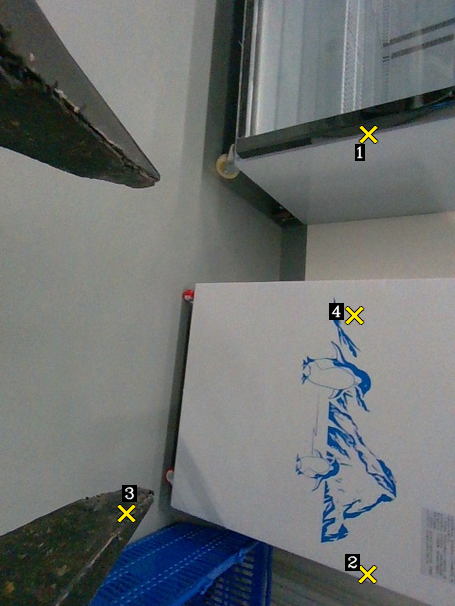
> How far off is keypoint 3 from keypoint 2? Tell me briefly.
Estimated: 69.1 centimeters.
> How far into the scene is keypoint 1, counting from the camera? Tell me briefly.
Keypoint 1 sits about 76.9 centimeters away.
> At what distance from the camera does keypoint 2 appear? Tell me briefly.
Close to 60.2 centimeters.
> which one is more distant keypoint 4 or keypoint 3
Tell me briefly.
It would be keypoint 4.
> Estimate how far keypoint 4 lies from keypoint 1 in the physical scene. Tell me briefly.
38.2 centimeters or so.
